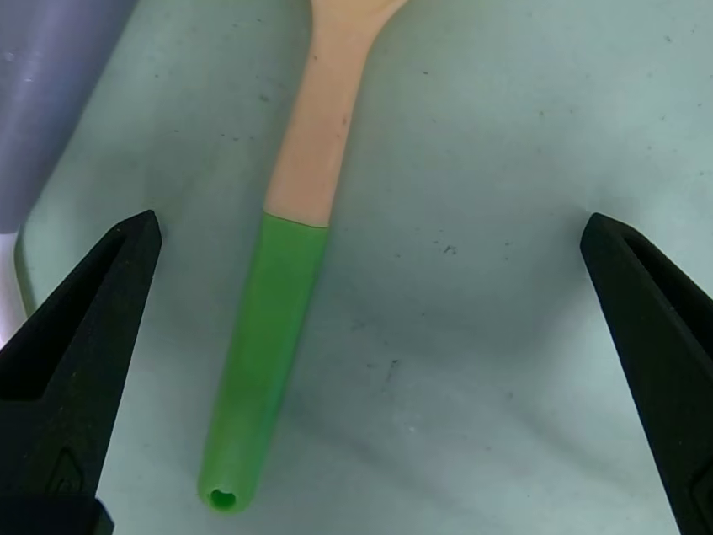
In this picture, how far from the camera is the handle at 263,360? About 0.123 m from the camera.
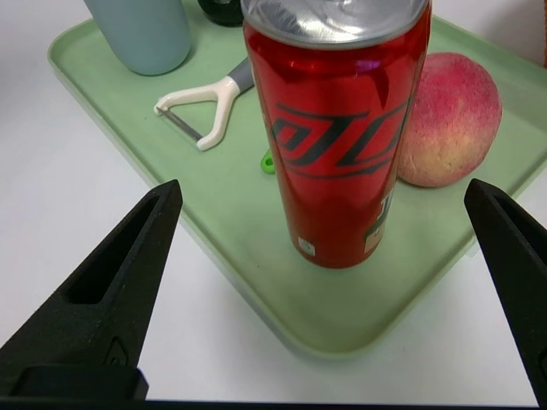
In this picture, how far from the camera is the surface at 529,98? About 0.277 m from the camera.
